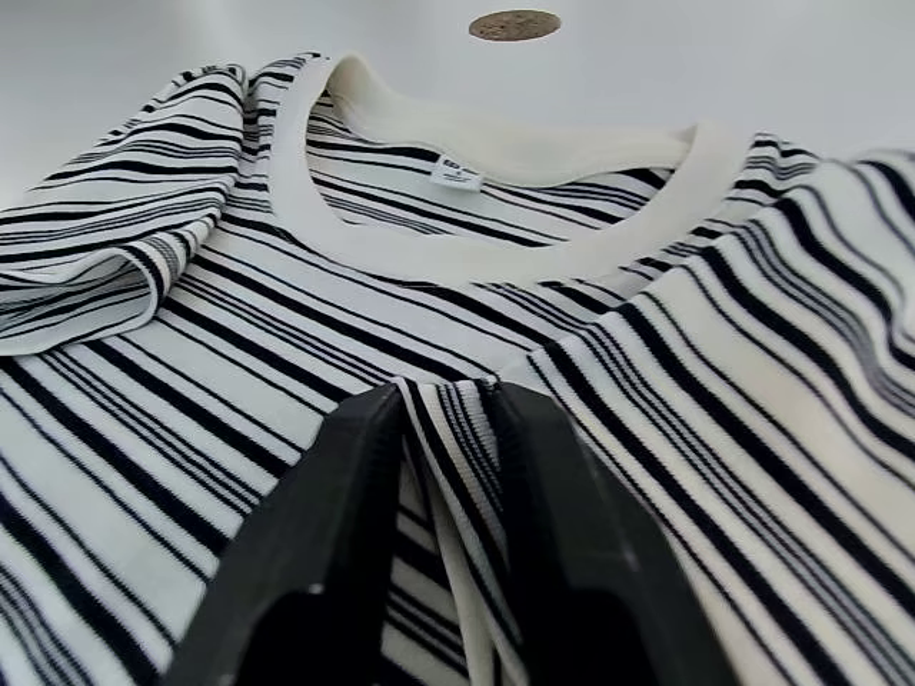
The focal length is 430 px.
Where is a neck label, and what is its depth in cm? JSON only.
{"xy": [458, 176], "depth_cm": 16.2}
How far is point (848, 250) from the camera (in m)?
0.107
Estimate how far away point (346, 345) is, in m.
0.125
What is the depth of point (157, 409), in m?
0.119
